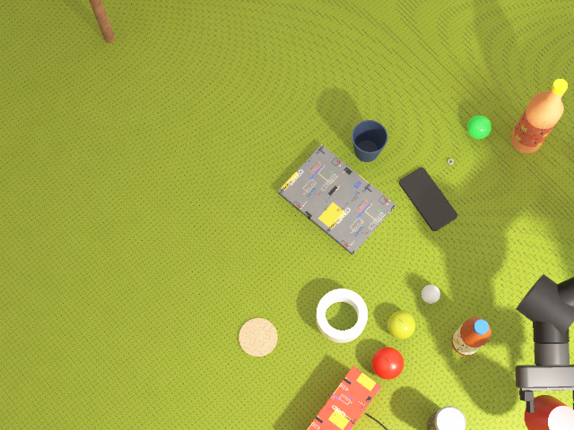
In camera coordinates, the coaster near (257, 337) has a depth of 7 ft.
From the look of it, the book near (336, 199) is 7 ft from the camera.
The distance between the lens and the bottle near (471, 336) is 7 ft.
Looking through the camera, the cup near (369, 140) is about 7 ft away.
Seen from the camera, point (143, 126) lies at a depth of 8 ft.
